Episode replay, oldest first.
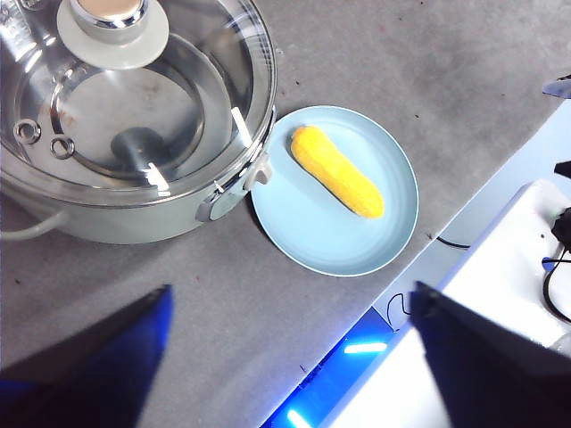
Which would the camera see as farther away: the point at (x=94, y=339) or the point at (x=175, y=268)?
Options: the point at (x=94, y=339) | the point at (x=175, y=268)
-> the point at (x=175, y=268)
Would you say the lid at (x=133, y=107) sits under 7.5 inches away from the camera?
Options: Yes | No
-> No
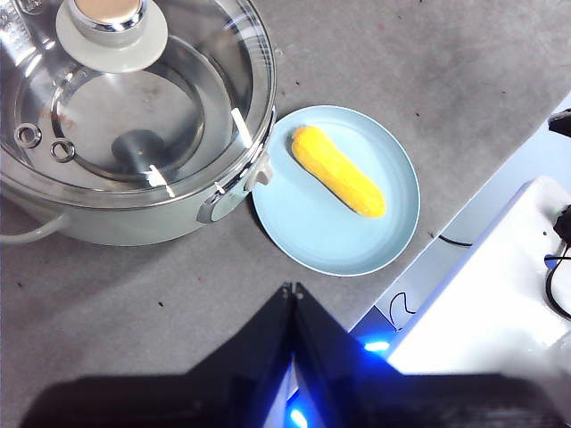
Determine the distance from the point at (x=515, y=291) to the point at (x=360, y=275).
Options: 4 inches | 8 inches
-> 8 inches
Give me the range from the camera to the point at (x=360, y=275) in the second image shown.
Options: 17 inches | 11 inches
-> 17 inches
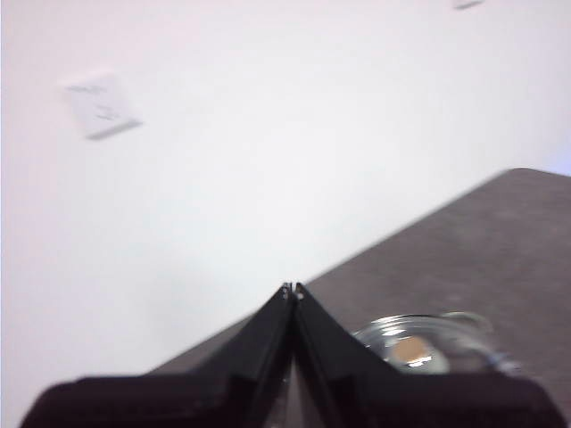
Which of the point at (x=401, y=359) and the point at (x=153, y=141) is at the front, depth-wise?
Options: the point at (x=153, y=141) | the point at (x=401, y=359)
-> the point at (x=401, y=359)
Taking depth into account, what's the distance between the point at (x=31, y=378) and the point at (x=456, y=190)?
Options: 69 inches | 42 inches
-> 42 inches
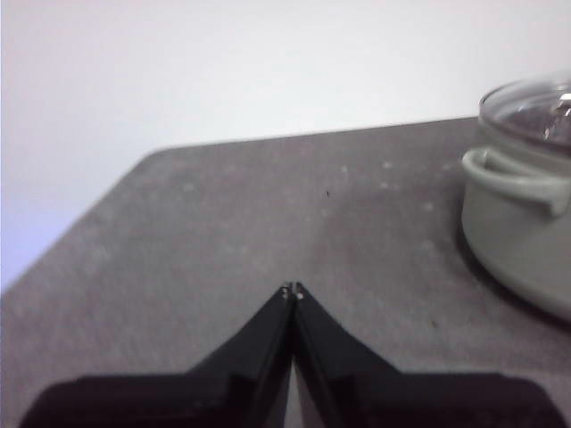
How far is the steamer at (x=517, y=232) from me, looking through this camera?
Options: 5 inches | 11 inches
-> 11 inches
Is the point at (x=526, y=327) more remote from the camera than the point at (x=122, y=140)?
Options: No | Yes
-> No
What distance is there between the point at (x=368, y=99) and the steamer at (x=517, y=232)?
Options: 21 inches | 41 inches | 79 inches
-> 21 inches
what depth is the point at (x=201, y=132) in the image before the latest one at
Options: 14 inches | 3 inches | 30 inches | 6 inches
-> 30 inches
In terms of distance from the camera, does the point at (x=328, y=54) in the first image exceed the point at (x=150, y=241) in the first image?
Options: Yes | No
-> Yes
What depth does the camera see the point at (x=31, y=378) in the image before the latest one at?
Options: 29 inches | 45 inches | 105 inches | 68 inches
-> 29 inches
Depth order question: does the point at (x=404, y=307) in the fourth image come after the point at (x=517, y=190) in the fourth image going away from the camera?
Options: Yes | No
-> Yes
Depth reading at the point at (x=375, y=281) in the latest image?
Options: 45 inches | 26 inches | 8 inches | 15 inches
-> 15 inches
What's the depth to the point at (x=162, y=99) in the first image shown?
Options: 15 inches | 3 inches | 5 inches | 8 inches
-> 15 inches
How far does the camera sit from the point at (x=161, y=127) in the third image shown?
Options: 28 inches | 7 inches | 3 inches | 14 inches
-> 28 inches
